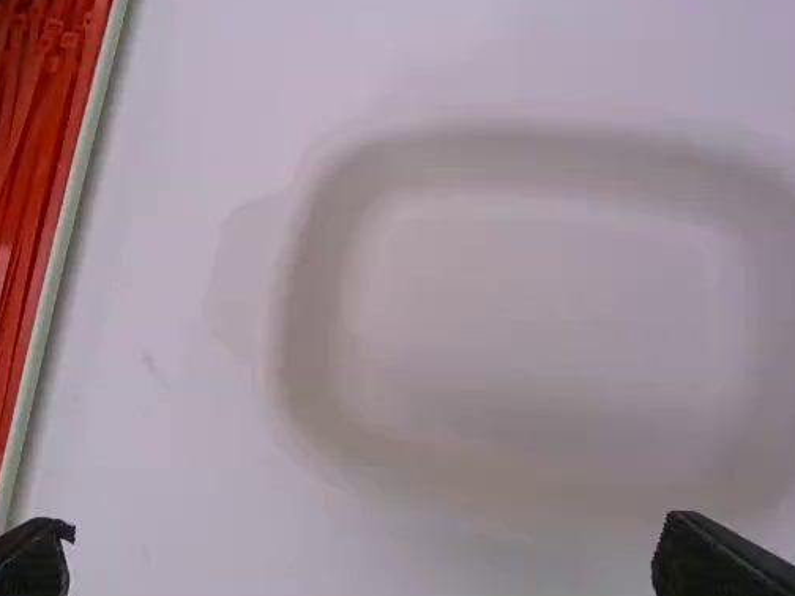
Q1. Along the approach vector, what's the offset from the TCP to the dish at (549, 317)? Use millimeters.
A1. 152 millimeters

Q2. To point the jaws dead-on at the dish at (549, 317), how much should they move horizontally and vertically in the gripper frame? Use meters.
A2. 0.073 meters to the right / 0.032 meters down

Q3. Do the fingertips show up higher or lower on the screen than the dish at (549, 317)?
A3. lower

